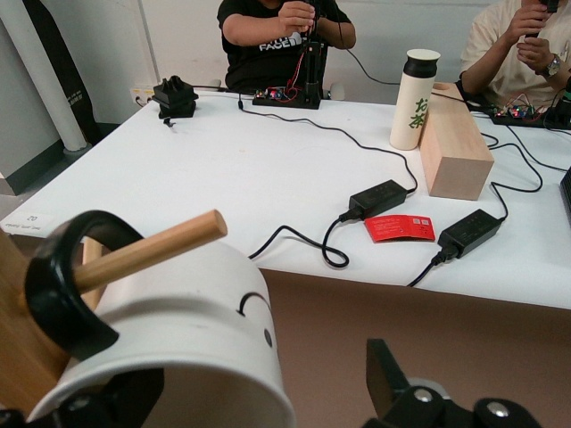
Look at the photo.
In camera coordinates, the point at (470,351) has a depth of 42.9 cm.
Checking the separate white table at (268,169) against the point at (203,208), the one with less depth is the point at (203,208).
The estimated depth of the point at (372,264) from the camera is 55.0 cm.
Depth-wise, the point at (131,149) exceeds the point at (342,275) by 28.0 cm.
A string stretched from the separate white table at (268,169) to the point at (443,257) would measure 39.2 cm.
